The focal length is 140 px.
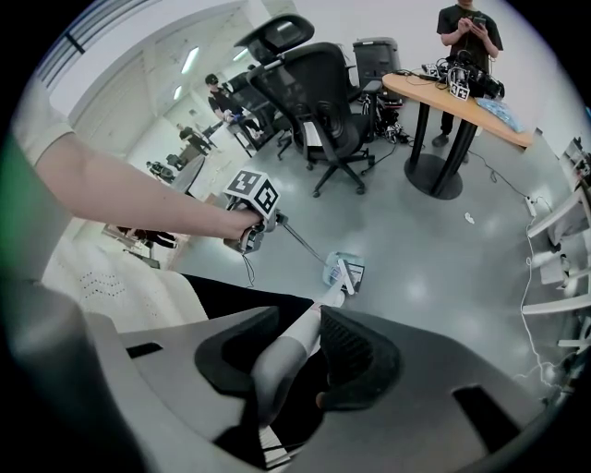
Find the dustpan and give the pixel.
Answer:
(343, 272)

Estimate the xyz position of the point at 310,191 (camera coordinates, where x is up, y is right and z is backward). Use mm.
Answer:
(474, 133, -1369)

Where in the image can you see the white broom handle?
(283, 357)

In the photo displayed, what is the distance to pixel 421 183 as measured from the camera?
95.2 cm

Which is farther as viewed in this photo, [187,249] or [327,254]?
[187,249]

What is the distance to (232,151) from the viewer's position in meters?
3.465

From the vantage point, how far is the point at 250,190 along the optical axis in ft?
0.807

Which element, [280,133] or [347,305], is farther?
[280,133]

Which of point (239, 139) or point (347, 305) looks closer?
point (347, 305)

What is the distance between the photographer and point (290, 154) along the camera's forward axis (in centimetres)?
178.1

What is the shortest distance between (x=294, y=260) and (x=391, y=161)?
139.4cm

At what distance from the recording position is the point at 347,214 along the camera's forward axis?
1.122m

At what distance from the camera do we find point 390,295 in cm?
78.3

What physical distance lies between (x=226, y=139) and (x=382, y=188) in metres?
5.197

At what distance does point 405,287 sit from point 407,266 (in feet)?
0.480

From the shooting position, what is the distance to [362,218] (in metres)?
1.059

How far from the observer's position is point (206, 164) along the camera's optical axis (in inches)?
149.89

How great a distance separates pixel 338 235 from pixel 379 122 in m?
1.477

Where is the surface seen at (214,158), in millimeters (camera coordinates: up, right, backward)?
(2614, -2713, -3793)

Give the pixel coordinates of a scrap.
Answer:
(469, 219)
